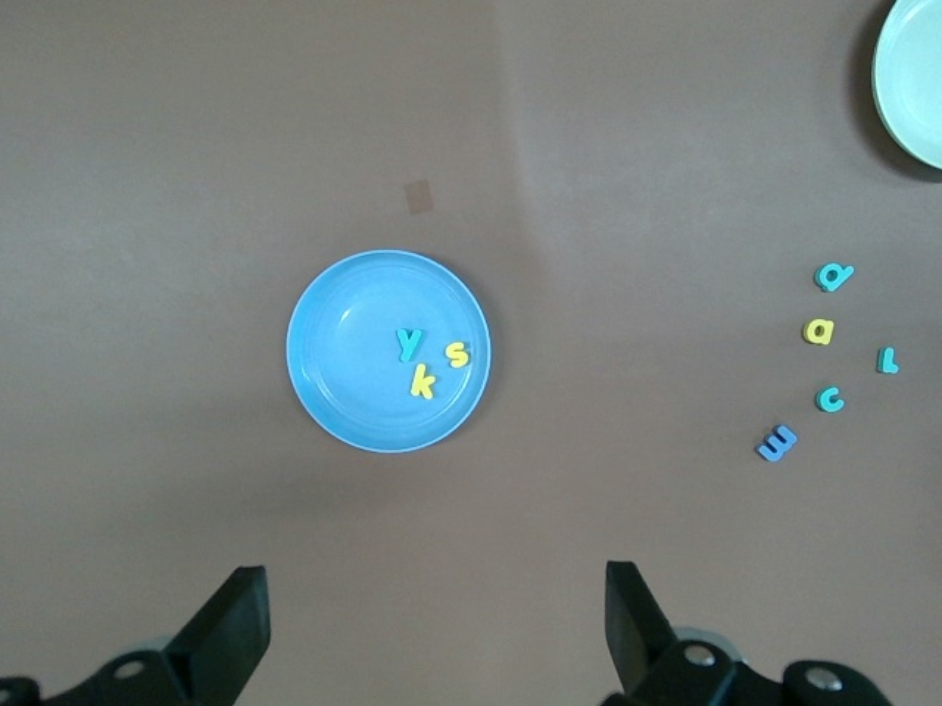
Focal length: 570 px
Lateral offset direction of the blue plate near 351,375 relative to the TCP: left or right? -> left
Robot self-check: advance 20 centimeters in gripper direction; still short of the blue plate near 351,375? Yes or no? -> yes
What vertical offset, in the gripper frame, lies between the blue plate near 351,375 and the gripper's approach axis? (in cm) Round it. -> up 1 centimeter
